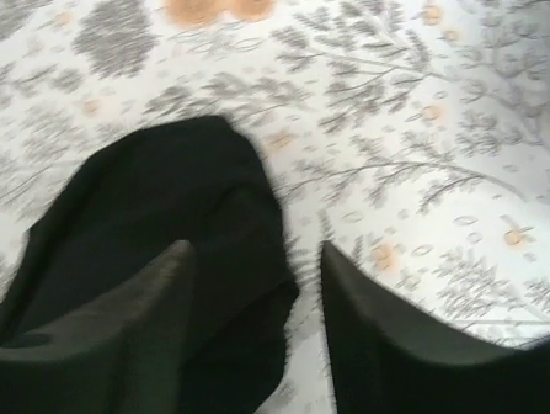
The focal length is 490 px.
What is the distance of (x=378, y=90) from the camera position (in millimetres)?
310

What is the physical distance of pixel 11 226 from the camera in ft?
1.031

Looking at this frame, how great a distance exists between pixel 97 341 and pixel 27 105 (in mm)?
305

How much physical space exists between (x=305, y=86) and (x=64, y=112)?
16.5cm

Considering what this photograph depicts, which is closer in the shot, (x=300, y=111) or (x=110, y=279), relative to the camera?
(x=110, y=279)

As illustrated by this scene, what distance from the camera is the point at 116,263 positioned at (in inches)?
8.51

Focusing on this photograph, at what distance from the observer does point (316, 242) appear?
29.8cm

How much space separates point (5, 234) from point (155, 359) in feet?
0.865

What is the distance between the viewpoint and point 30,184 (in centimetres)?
31.8

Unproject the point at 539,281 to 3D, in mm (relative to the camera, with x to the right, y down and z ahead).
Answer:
(153, 43, 285)

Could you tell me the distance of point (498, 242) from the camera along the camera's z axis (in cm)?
29.0

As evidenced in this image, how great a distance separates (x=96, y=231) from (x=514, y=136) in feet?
0.817

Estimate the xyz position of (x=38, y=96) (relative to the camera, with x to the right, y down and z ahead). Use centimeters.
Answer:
(-16.5, -7.7, 32.7)

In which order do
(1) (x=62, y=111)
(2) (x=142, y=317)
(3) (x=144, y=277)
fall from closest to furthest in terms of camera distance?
(2) (x=142, y=317)
(3) (x=144, y=277)
(1) (x=62, y=111)

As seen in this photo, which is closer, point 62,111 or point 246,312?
point 246,312

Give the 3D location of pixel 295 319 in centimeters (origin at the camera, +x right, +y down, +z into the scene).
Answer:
(1.2, 6.7, 29.3)

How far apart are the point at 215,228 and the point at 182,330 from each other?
8.8 cm

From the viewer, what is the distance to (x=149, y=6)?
331 mm

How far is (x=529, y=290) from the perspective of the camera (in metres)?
0.285

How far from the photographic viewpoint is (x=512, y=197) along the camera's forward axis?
0.293 m

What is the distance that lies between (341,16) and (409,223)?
14.3cm

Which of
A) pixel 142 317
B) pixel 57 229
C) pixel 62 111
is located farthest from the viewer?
pixel 62 111

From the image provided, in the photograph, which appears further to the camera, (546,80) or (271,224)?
(546,80)
